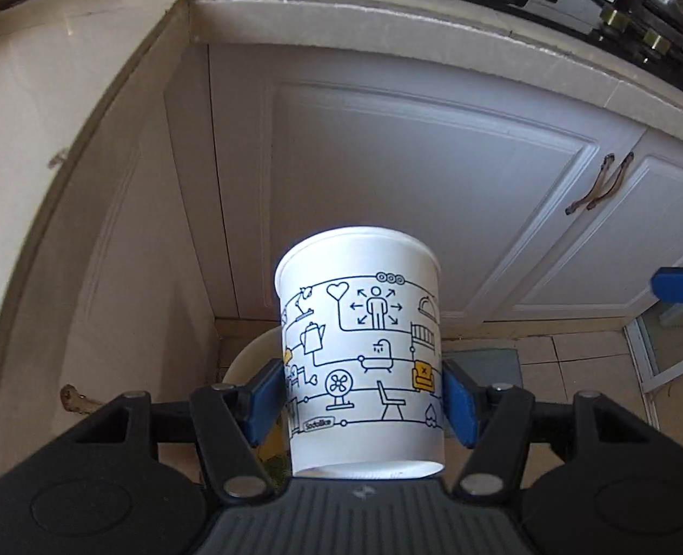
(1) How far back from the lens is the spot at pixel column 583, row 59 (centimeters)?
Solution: 32.2 cm, roughly.
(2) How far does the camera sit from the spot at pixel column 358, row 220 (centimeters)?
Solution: Close to 62.2 cm.
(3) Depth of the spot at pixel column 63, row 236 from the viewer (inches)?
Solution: 5.9 in or so.
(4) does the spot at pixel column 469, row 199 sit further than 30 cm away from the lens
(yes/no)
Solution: Yes.
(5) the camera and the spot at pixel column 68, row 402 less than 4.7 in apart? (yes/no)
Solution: No.
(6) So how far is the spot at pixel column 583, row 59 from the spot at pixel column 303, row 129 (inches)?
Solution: My estimate is 13.3 in.
